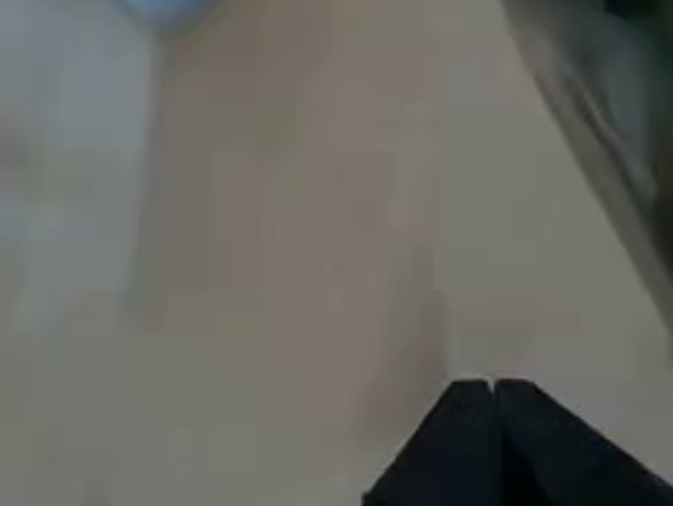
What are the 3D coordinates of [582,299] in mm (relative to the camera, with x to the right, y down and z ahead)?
(48, 9, 179)

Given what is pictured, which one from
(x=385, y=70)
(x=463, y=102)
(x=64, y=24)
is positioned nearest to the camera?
(x=463, y=102)

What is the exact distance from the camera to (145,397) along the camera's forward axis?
22.8 cm

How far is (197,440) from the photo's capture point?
21.2 centimetres

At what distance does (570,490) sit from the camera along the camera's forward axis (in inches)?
2.95

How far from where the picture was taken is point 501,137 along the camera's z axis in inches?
8.42

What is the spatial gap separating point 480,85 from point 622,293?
7.4 centimetres

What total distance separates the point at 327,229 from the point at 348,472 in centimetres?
6.4

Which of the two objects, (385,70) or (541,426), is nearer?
(541,426)

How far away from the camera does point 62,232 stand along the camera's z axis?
288 mm

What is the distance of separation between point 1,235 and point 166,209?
70mm

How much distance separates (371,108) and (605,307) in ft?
0.307

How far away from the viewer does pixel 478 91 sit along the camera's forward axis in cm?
22.6

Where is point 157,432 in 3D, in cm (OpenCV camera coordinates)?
(-4.1, 4.2, 22.0)

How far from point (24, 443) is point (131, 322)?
40 mm

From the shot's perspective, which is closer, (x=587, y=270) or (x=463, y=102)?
(x=587, y=270)

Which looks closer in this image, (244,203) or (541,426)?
(541,426)

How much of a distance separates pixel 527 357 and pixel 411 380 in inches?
0.99

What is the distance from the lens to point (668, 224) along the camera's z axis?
3.98 inches

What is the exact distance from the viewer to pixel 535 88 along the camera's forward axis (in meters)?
0.216

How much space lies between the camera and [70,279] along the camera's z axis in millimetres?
272

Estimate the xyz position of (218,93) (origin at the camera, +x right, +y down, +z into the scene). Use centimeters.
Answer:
(-3.5, -4.8, 28.5)

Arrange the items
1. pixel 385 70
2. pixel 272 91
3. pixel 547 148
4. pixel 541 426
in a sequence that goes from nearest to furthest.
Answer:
1. pixel 541 426
2. pixel 547 148
3. pixel 385 70
4. pixel 272 91
